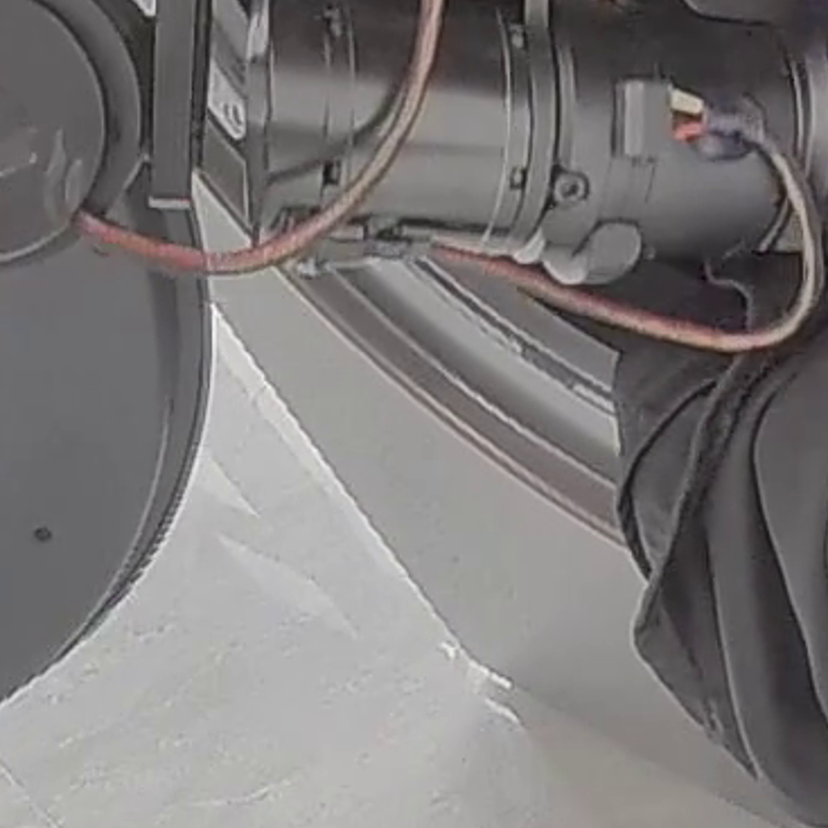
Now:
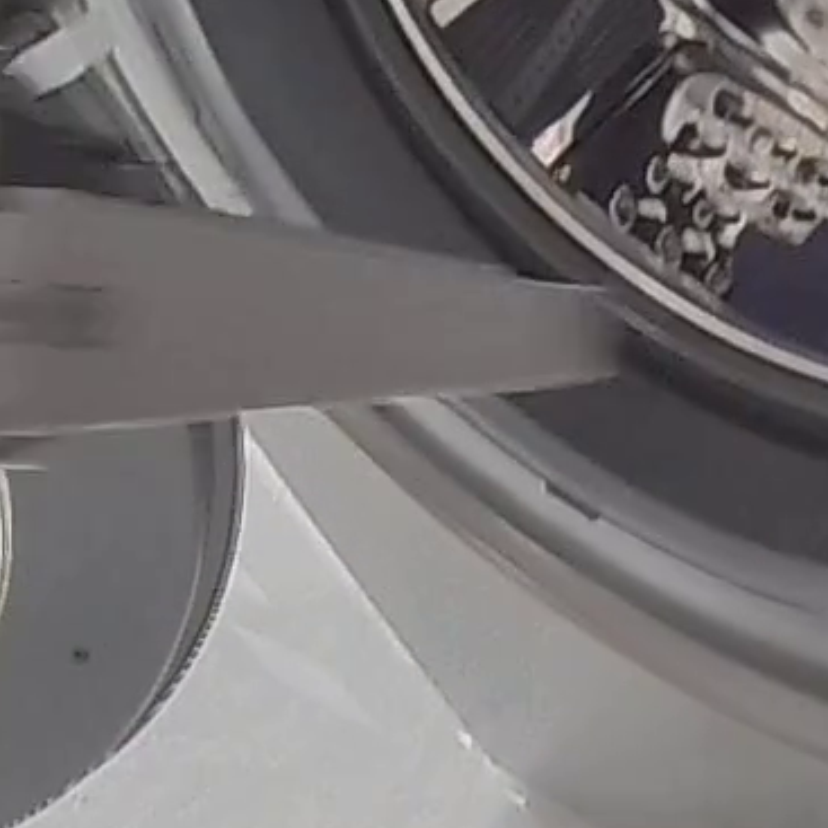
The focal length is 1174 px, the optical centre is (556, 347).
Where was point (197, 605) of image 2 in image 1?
[163, 481]
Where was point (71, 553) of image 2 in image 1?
[30, 432]
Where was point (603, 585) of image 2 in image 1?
[582, 462]
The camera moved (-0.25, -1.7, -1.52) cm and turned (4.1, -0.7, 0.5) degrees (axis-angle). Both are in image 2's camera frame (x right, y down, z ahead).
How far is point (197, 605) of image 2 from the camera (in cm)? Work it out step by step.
Same point in image 1: (163, 481)
Lens distortion: too large to triangulate
Depth by eye: about 44.3 cm
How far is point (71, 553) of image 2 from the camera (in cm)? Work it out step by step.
Same point in image 1: (30, 432)
Lens distortion: too large to triangulate
Depth by eye: about 40.8 cm
